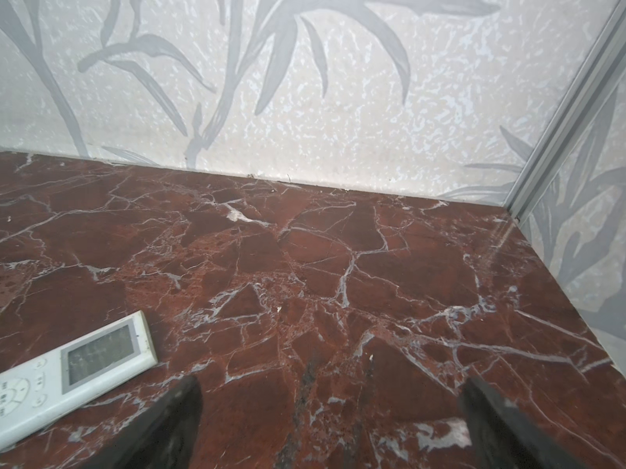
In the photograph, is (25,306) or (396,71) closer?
(25,306)

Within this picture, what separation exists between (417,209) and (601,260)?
23.8 centimetres

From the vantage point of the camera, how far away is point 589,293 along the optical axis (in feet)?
1.087

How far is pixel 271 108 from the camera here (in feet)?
1.441

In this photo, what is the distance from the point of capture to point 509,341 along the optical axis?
0.854ft

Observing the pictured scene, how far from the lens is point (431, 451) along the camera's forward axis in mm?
194

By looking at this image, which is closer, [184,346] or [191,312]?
[184,346]

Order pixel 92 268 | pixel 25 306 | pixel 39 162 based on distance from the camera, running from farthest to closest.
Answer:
pixel 39 162, pixel 92 268, pixel 25 306

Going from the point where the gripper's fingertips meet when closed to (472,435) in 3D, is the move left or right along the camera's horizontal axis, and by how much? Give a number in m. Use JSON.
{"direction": "right", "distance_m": 0.047}

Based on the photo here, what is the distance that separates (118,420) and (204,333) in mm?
79

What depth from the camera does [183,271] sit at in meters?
0.313

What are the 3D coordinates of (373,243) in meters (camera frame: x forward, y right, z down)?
(0.358, 0.084, 0.012)

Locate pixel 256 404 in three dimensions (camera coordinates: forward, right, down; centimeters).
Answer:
(21.5, -4.5, 12.8)

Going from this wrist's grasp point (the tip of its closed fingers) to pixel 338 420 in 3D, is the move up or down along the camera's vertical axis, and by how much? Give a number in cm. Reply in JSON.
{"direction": "down", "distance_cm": 8.7}

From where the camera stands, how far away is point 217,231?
1.195 ft

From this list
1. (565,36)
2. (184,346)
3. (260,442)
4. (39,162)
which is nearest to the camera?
(260,442)

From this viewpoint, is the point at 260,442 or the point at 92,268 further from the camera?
the point at 92,268

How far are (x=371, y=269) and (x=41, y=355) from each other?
310 millimetres

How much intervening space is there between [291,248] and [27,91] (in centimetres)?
52.5

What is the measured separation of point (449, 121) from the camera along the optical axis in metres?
0.416

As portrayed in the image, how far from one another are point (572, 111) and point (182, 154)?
63.2 centimetres

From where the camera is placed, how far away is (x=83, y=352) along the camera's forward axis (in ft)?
0.736

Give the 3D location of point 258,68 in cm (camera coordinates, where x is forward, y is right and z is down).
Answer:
(40.8, -8.1, -23.6)

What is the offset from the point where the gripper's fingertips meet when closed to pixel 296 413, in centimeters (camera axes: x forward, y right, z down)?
(11.7, -1.7, 8.3)

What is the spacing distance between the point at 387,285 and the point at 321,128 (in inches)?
10.78

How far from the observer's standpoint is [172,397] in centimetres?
8.2

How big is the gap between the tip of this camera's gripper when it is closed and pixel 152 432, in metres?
0.052
